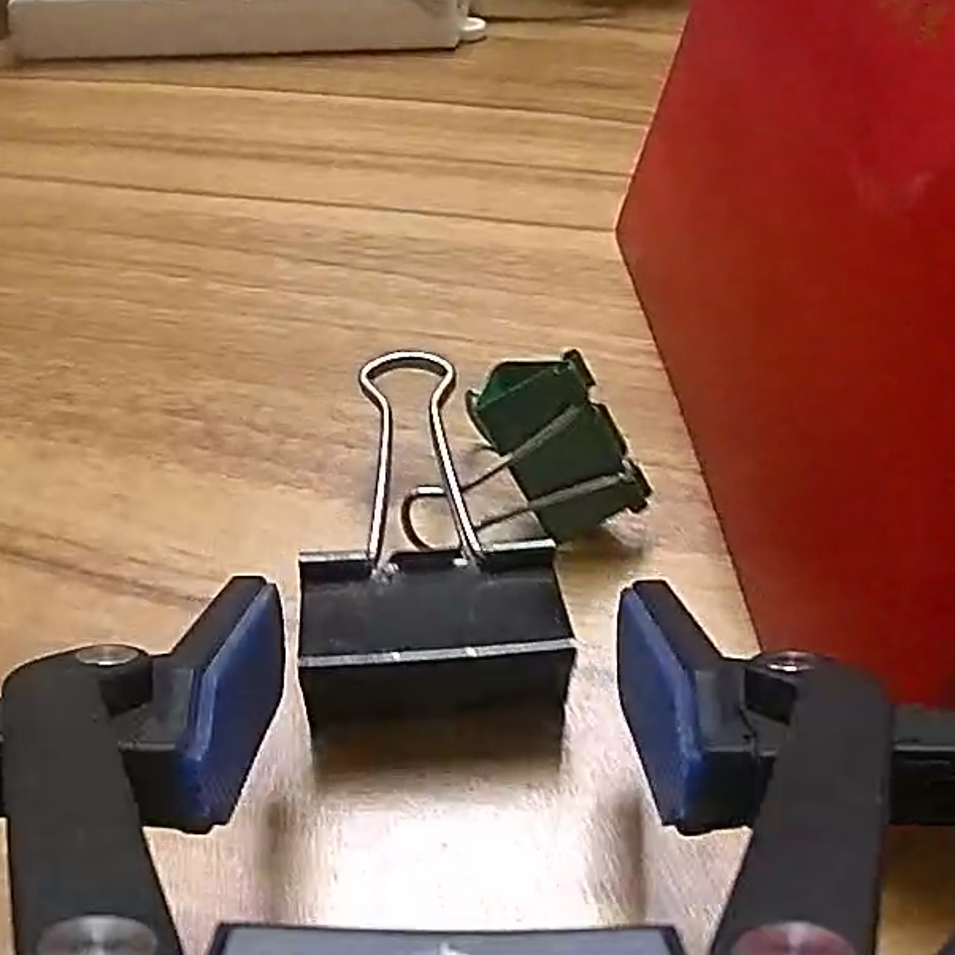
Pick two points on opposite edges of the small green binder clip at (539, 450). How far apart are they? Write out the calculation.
Actual span: about 3.5 cm
Opposite edges: (502, 364), (576, 536)
Span in pixels = sqrt((576 - 502)^2 + (536 - 364)^2) = 187 px
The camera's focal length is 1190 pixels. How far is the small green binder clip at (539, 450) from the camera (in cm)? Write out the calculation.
Depth = focal length * actual span / span in pixels = 1190 * 3.5 / 187 = 22.3 cm
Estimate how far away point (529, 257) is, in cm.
32.1
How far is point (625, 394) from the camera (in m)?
0.265
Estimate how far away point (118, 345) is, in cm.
28.7
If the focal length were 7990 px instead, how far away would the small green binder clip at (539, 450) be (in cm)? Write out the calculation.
Depth = focal length * actual span / span in pixels = 7990 * 3.5 / 187 = 149.5 cm
